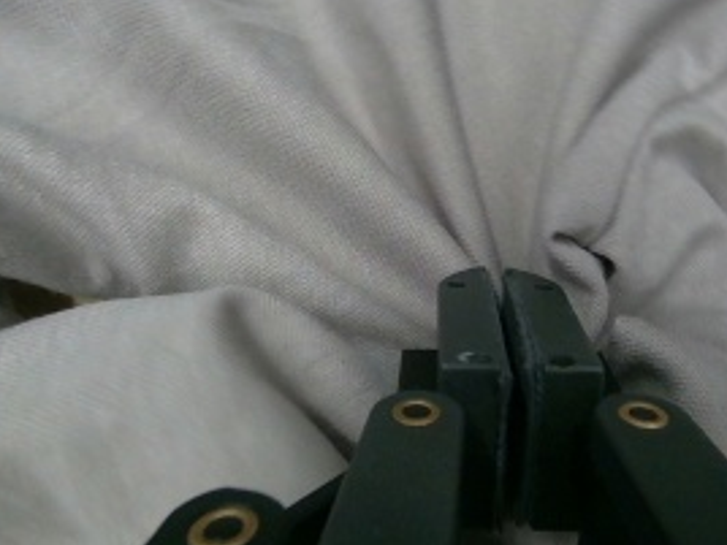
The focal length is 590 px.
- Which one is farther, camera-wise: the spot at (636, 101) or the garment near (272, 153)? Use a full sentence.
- Of the spot at (636, 101) and the garment near (272, 153), the one farther from the camera is the spot at (636, 101).
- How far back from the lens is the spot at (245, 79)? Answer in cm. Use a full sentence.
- The distance between the lens and the spot at (245, 79) is 11.9 cm.
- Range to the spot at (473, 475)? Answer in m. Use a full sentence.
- From the lens, the spot at (473, 475) is about 0.075 m away.
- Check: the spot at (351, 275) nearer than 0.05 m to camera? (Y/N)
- N
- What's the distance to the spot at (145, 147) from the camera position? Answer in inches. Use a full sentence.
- The depth of the spot at (145, 147) is 4.9 in.
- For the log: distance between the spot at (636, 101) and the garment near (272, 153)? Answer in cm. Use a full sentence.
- The spot at (636, 101) and the garment near (272, 153) sit about 9.3 cm from each other.
